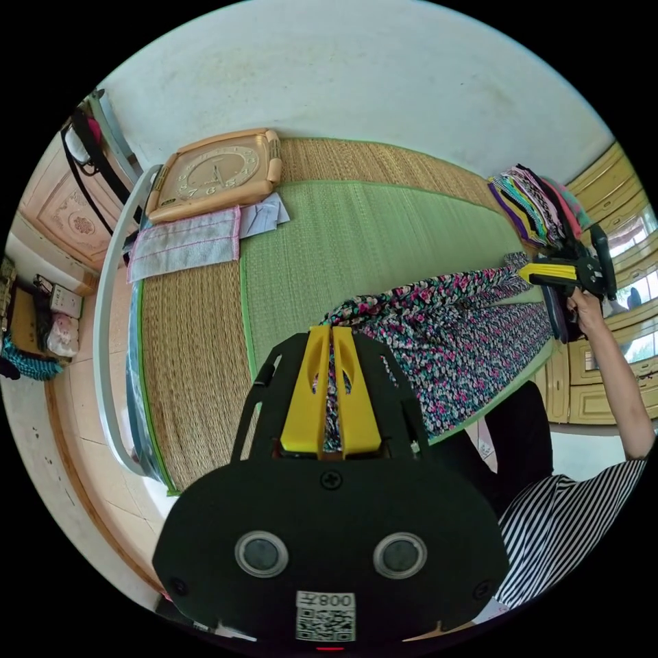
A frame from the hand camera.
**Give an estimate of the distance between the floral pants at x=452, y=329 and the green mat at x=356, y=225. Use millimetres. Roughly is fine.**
about 375 millimetres

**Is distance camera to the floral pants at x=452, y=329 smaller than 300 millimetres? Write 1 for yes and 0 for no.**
0

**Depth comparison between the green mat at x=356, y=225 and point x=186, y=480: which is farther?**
the green mat at x=356, y=225

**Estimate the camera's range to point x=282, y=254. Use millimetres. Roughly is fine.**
about 424 millimetres

